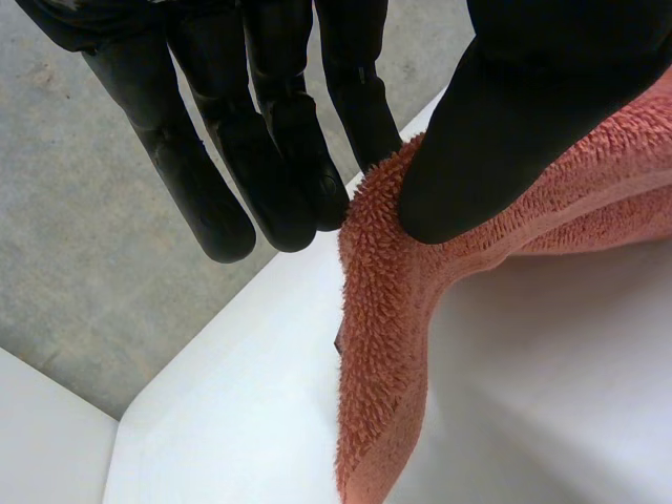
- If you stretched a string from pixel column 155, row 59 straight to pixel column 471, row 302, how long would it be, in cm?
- It comes to 26 cm.
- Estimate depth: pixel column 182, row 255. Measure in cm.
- It's about 66 cm away.
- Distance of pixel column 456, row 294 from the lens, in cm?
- Pixel column 456, row 294 sits about 32 cm away.
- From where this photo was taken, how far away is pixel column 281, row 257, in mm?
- 686 mm.
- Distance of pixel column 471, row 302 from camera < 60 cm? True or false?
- True.
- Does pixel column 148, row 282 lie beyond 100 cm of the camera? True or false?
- False.
